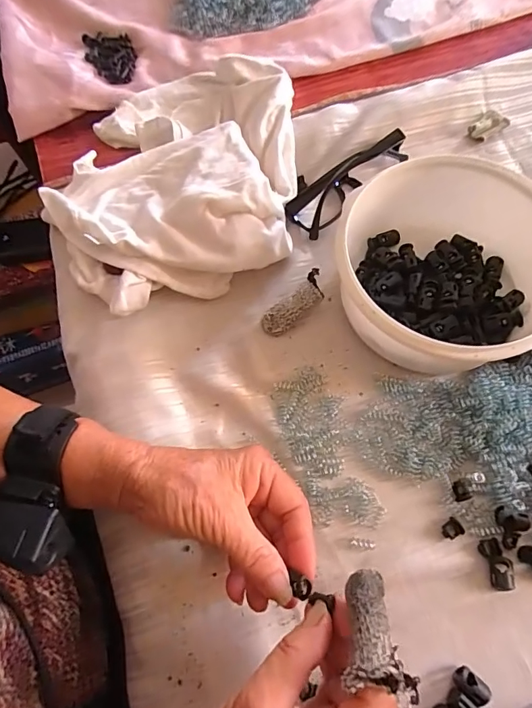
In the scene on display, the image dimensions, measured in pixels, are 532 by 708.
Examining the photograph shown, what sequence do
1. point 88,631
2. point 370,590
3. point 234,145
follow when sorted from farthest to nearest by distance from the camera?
point 234,145 → point 88,631 → point 370,590

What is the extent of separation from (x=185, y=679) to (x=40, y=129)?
53.7 cm

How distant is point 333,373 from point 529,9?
0.499m

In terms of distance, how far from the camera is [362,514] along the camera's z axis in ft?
1.010

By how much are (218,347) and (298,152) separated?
206 millimetres

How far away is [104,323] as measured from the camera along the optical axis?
0.372 metres

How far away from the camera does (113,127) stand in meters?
0.447

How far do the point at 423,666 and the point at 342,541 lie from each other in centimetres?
8.7

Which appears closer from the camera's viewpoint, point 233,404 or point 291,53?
point 233,404

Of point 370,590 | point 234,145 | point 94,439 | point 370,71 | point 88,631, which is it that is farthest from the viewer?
point 370,71

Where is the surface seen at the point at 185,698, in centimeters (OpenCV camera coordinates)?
(-4.9, 21.2, 26.9)

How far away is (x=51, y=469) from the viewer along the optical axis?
0.268 metres

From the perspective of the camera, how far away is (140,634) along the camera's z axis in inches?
11.30

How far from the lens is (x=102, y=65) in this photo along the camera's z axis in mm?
503

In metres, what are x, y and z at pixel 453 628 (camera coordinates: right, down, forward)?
(0.122, 0.178, 0.284)

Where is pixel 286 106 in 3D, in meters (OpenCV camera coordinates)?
(0.020, -0.241, 0.425)

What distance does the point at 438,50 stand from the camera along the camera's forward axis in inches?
18.76

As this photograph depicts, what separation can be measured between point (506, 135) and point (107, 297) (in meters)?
0.406

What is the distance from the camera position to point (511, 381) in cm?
32.4

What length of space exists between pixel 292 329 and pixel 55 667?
11.29 inches

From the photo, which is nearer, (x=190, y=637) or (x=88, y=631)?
(x=190, y=637)

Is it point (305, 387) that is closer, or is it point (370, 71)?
point (305, 387)

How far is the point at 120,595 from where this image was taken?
302 mm
